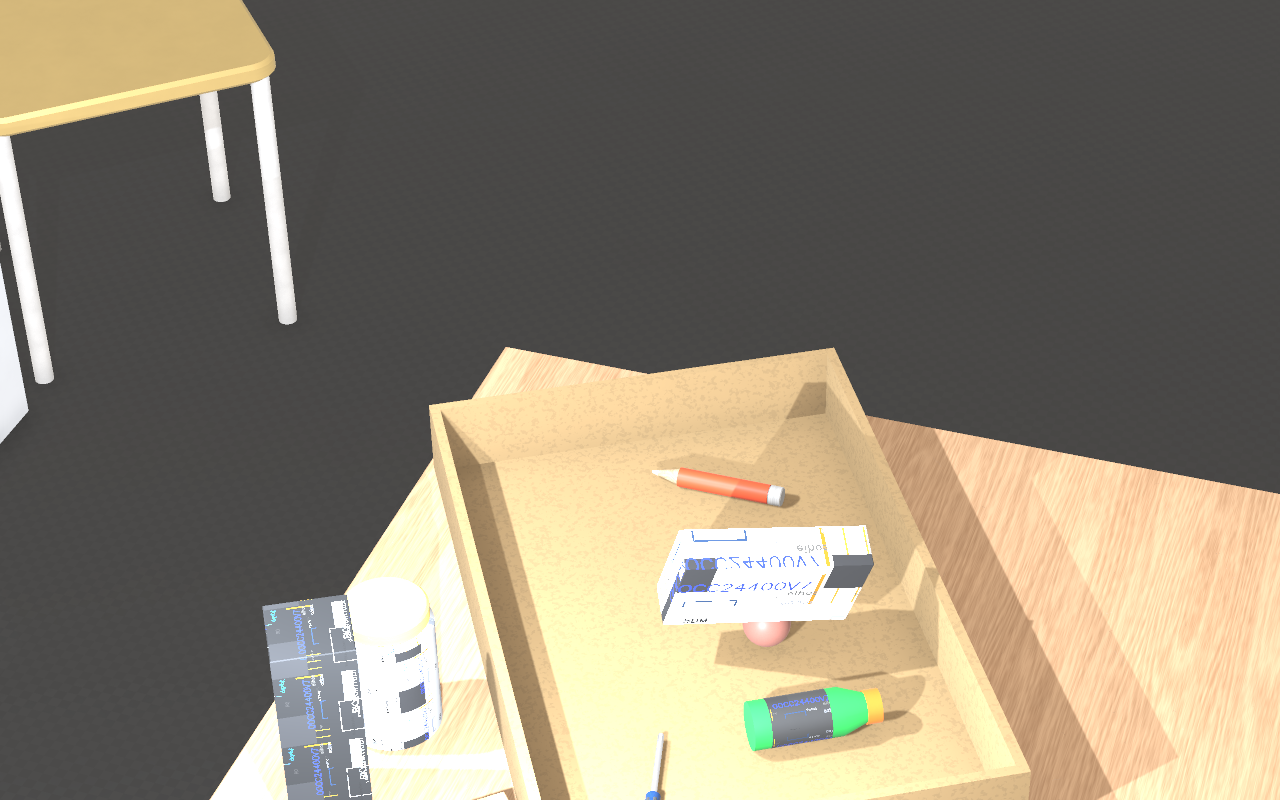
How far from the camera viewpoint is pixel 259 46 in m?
3.98

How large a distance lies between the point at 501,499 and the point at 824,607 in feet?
1.22

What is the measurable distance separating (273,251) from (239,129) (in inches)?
23.89

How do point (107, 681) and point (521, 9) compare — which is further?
point (521, 9)

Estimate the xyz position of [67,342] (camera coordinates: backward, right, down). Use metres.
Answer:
(-4.190, -0.875, -0.088)

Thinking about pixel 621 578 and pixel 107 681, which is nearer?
pixel 621 578

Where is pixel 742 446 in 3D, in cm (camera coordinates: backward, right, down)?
(-267.2, 10.0, 4.5)

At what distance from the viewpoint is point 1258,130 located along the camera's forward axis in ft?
15.14

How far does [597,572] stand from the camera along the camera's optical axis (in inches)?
99.42

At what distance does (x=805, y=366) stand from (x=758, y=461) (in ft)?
0.34

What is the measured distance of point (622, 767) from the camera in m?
2.32

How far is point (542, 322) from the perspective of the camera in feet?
13.81

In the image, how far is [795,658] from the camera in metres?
2.43

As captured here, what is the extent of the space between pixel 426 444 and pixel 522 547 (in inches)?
56.26

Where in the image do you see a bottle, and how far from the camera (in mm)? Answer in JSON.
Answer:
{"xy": [809, 716], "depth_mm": 2314}

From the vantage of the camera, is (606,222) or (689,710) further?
(606,222)

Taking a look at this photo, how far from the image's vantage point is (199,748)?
347.5 centimetres

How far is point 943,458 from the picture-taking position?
2.66 m
